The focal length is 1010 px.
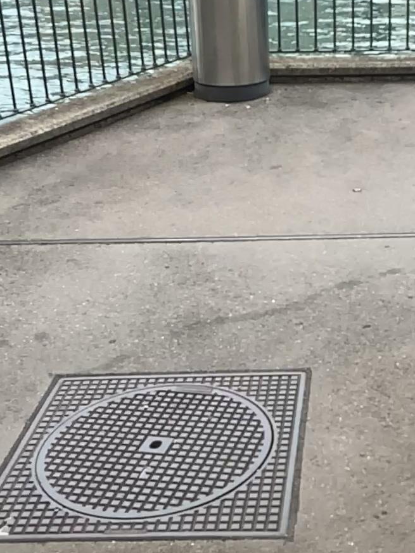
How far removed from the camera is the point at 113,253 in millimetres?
4221

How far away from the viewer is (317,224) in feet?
14.2

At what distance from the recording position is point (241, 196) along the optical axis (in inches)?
186

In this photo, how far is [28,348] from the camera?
3542 mm

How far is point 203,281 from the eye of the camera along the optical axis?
3.89 metres

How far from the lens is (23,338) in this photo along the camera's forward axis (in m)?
3.61

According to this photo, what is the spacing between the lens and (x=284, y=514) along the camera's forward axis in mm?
2570

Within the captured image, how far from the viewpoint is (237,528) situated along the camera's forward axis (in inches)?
100

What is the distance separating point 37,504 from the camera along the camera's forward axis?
8.93 feet
